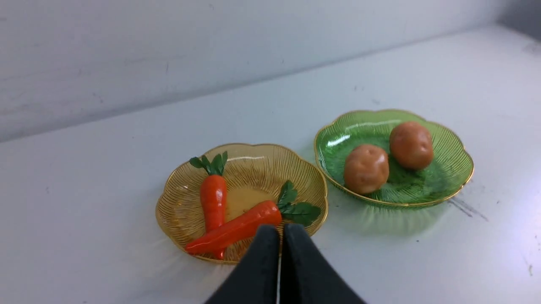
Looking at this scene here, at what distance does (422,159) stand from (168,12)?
52.9 cm

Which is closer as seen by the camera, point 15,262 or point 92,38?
point 15,262

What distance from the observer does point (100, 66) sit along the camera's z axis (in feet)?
2.418

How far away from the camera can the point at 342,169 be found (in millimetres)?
646

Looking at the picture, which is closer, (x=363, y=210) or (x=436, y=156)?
(x=363, y=210)

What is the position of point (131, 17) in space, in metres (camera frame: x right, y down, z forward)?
(-0.258, -0.255, 0.701)

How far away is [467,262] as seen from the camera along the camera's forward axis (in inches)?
20.20

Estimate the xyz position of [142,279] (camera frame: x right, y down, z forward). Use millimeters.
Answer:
(-166, 158, 491)

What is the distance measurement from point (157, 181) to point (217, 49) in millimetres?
335

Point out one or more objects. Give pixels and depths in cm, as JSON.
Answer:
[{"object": "carrots", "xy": [213, 199], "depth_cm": 54.4}, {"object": "amber plate", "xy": [177, 211], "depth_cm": 56.0}]

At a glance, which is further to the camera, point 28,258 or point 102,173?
point 102,173

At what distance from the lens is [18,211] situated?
0.589 metres

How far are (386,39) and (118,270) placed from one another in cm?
85.7

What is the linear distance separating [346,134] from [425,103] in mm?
248

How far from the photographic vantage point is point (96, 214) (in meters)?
0.582

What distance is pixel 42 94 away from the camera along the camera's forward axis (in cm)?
72.8

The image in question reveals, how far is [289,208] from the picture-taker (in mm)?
559

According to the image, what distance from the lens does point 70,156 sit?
2.286ft
